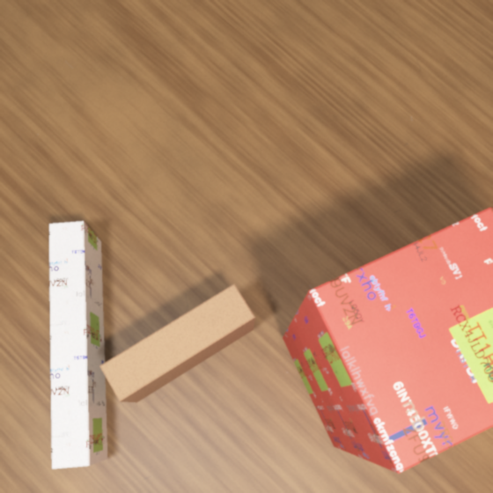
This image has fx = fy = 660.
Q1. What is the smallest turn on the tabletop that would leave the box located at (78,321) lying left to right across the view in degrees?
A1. Approx. 85 deg.

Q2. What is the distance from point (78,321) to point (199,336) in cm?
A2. Approx. 7.5 cm.

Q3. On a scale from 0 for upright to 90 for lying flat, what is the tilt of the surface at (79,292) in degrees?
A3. Approx. 88 deg.

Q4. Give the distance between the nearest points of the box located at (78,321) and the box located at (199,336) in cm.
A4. Approx. 1.0 cm.

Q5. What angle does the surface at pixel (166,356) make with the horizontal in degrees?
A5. Approx. 0 deg.

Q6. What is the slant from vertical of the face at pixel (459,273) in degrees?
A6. Approx. 90 deg.

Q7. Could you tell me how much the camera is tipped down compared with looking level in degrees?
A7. Approx. 76 deg.

